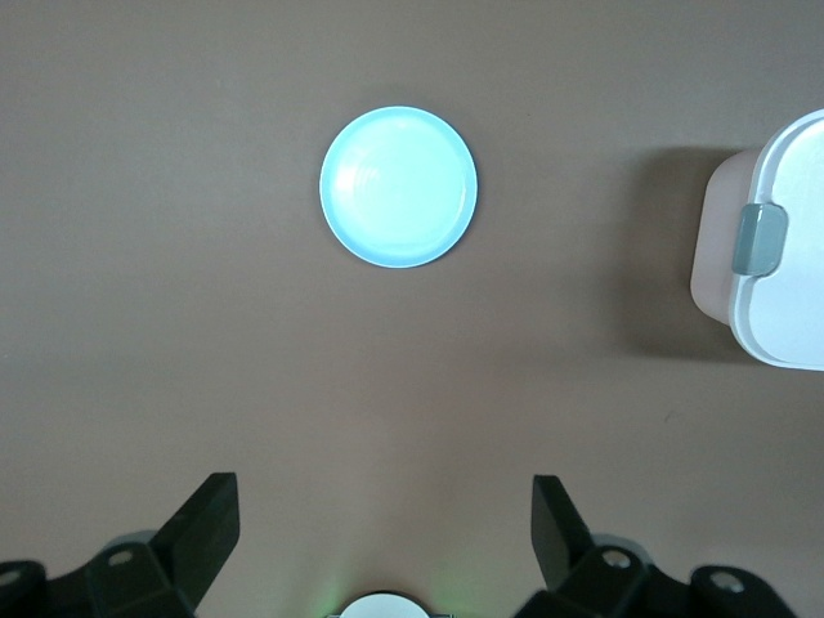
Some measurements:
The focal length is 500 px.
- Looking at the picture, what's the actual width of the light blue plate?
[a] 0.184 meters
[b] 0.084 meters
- a
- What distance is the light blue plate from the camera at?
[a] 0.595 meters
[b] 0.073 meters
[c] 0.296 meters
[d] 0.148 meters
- a
